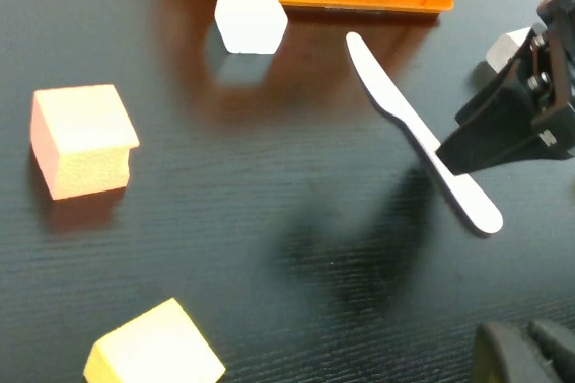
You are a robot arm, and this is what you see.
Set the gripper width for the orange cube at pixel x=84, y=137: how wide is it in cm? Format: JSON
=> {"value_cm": 5.1}
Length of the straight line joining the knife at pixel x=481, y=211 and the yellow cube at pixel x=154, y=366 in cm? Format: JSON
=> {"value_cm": 25.5}
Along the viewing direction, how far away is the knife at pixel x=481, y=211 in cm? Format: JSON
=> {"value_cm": 40.4}
